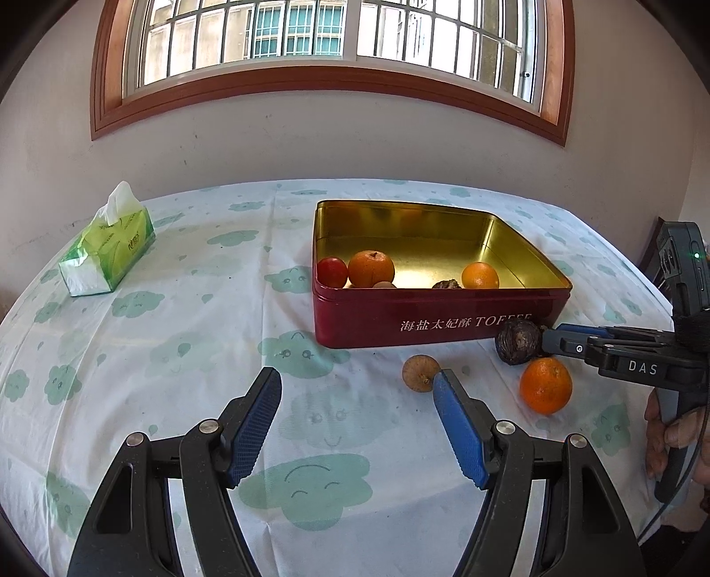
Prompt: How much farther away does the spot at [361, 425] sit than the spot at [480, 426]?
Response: Looks like 0.077 m.

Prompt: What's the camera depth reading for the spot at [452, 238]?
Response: Roughly 0.352 m from the viewpoint.

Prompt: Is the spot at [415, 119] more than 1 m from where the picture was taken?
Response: no

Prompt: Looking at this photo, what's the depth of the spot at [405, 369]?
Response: The camera is 0.168 m from the spot at [405, 369].

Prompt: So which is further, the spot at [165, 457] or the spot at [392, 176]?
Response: I think the spot at [392, 176].

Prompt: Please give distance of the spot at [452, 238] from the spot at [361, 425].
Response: Close to 0.287 m.

